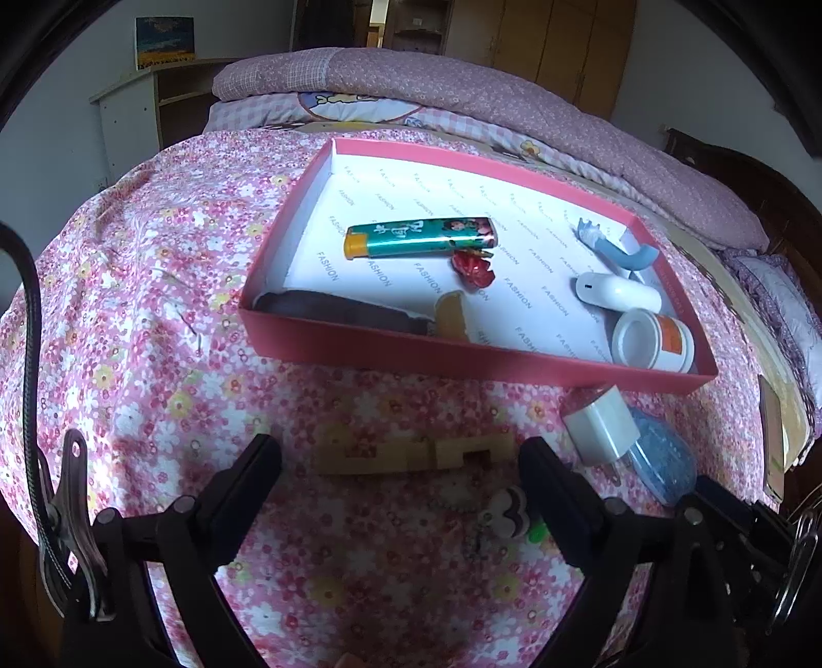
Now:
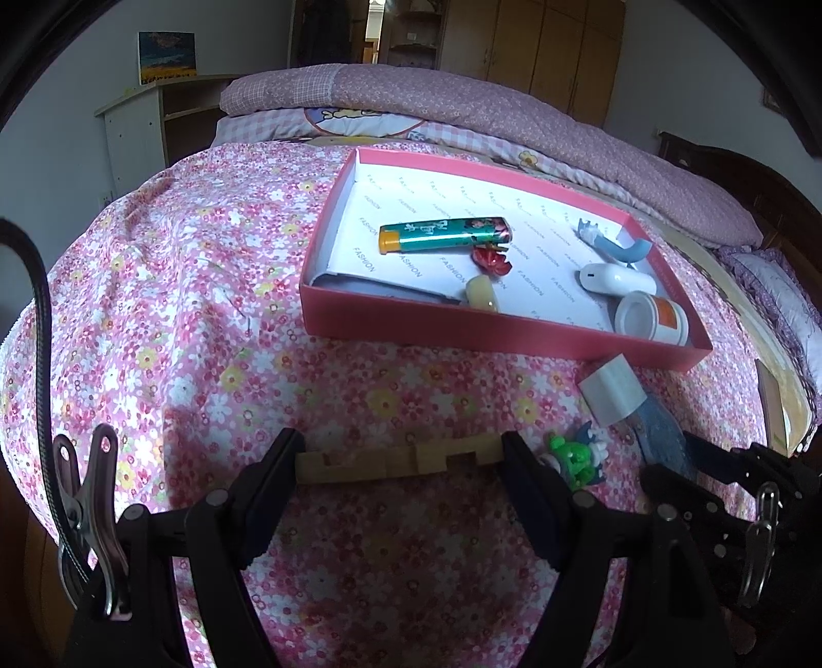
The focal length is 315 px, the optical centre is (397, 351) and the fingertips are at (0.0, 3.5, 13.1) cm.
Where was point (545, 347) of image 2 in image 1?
[526, 376]
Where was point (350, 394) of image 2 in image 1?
[297, 426]
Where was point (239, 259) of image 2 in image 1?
[196, 267]
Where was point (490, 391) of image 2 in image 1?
[457, 427]
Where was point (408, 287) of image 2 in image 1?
[369, 304]
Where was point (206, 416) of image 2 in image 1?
[154, 446]
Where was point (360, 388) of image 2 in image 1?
[309, 420]
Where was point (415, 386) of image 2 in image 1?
[370, 420]
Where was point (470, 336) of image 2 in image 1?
[436, 365]
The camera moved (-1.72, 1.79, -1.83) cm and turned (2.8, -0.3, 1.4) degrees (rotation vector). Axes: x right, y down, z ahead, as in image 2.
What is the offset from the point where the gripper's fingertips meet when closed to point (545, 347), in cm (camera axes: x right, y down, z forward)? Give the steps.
In image 1: (526, 376)
Lens distortion: small
With the camera's turn undone = (526, 376) rotated by (-2.8, 0.3, -1.4) degrees = (529, 388)
Shift in y = 388 - 347 = 41 px
Pixels from centre = 388 - 351 = 37 px
Depth = (focal length * move down - pixels from centre * move ahead) / shift = (315 * 1.79 - 37 * (-1.83)) / 41 = (563.85 - (-67.71)) / 41 = 631.56 / 41 = 15.4 cm
Right of the camera ≈ 7.8 cm
Down from the camera ≈ -0.2 cm
From the fingertips = (right, down, depth) - fingertips = (7.8, -0.2, 15.4) - (0.0, 3.5, 13.1) = (7.8, -3.7, 2.3) cm
Would the fingertips close on that exact spot? no
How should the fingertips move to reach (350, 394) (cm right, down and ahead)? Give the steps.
In image 1: (297, 426)
Lens distortion: small
With the camera's turn undone = (297, 426) rotated by (-2.8, 0.3, -1.4) degrees = (300, 445)
Shift in y = 445 - 394 = 51 px
Pixels from centre = 445 - 351 = 94 px
Depth = (focal length * move down - pixels from centre * move ahead) / shift = (315 * 1.79 - 94 * (-1.83)) / 51 = (563.85 - (-172.02)) / 51 = 735.87 / 51 = 14.4 cm
Right of the camera = (x - centre x) * depth / focal length = (350 - 397) * 14.4 / 315 = -2.1 cm
Down from the camera = (y - centre y) * depth / focal length = (394 - 351) * 14.4 / 315 = 2.0 cm
From the fingertips = (right, down, depth) - fingertips = (-2.1, 2.0, 14.4) - (0.0, 3.5, 13.1) = (-2.1, -1.5, 1.3) cm
Would the fingertips close on that exact spot? no
